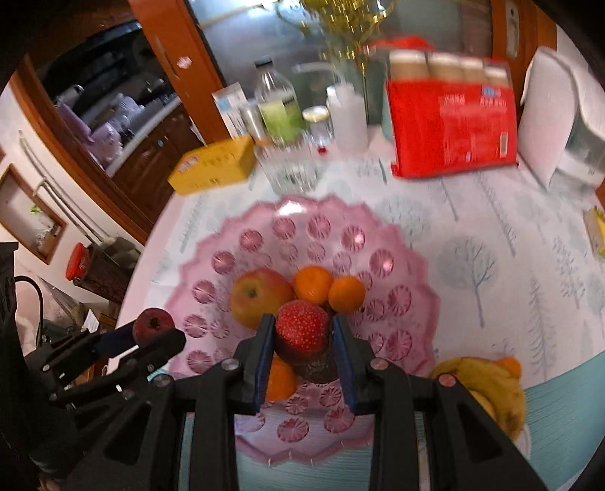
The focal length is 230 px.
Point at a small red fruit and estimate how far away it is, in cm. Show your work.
Pixel: (301, 324)
Opposite edges: (275, 331), (328, 331)
Size in pixels = 328 - 275 = 53 px
Physical size ≈ 2.5 cm
Distance = focal length · physical size / size in pixels = 230 · 2.5 / 53 = 10.8 cm
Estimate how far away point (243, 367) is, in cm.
7.8
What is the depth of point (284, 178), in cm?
36.6
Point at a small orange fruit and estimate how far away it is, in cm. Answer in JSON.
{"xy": [282, 384], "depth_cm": 18.3}
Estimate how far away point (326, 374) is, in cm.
18.2
